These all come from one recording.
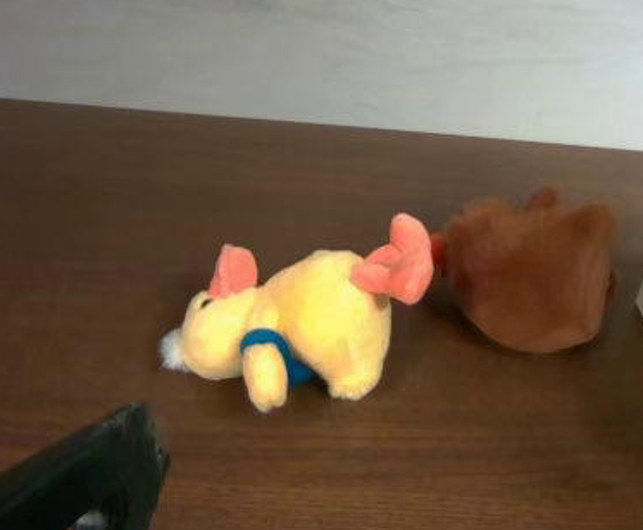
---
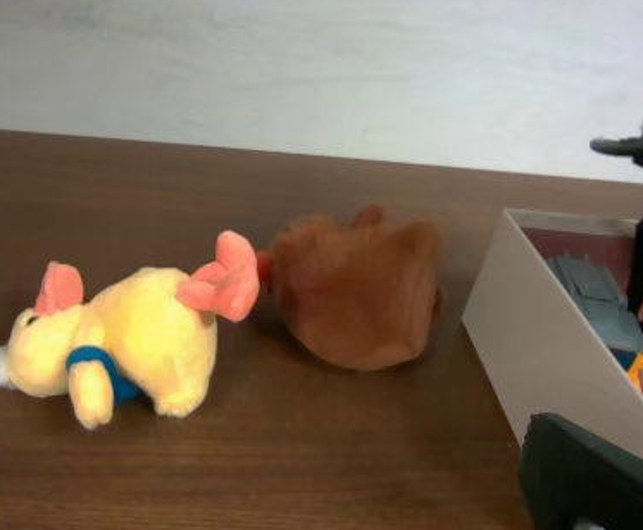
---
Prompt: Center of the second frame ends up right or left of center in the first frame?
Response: right

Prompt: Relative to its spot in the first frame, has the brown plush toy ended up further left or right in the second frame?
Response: left

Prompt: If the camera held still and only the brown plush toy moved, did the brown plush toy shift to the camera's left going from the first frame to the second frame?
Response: yes

